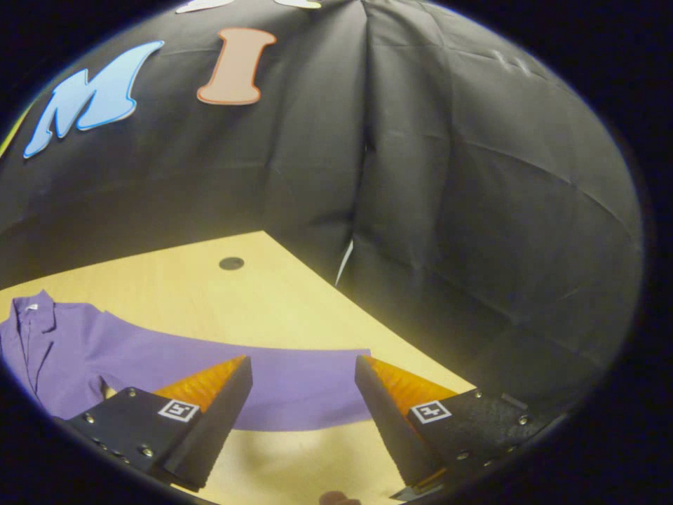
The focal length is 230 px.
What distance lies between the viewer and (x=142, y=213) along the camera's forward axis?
15.09 inches

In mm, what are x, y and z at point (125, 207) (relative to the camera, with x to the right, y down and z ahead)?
(-483, -127, 342)

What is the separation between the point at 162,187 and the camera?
0.392 metres

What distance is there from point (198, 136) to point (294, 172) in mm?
288

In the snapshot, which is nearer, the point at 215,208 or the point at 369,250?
the point at 215,208

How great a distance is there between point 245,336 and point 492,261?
0.550 m

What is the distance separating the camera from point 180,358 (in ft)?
0.629

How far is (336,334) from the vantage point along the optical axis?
27.9cm

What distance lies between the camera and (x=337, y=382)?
0.683ft

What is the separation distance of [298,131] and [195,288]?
0.521 metres

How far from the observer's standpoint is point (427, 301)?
59.6 centimetres

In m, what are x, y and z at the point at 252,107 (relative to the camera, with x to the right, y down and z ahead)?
(-0.202, -0.427, 0.438)

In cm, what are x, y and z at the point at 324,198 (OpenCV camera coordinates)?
(-3.2, -18.4, 65.3)

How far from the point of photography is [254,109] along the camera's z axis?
0.446m

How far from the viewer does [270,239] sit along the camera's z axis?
54.1 cm

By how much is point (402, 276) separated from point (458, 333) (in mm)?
257

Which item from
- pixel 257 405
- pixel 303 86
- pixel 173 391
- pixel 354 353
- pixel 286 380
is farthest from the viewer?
pixel 303 86

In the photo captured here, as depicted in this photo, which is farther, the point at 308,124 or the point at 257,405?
the point at 308,124

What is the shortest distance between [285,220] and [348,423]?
0.598 meters

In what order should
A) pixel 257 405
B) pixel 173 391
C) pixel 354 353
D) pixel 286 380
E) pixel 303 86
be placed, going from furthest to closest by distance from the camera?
pixel 303 86, pixel 354 353, pixel 286 380, pixel 257 405, pixel 173 391

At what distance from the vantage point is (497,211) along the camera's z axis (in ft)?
1.414

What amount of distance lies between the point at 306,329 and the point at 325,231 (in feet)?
1.557
